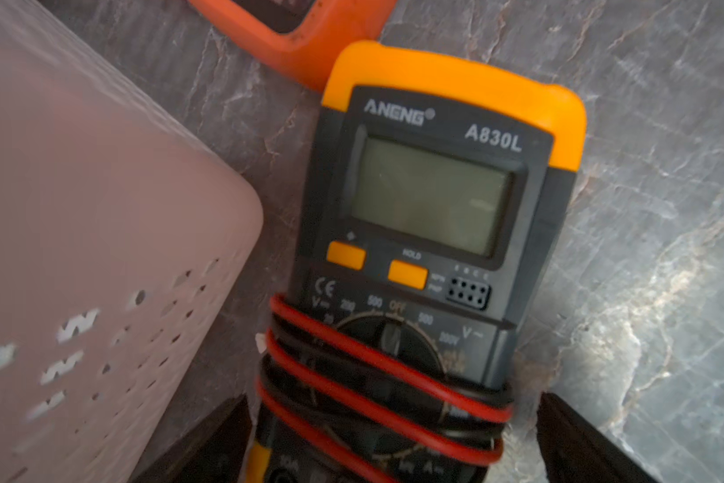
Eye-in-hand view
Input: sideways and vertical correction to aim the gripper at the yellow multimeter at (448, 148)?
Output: 1.5 centimetres to the right / 7.3 centimetres up
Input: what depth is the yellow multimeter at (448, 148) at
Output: 7.6 centimetres
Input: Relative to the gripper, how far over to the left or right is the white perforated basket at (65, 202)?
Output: 6.3 centimetres to the left
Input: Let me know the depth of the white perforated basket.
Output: 5.7 centimetres
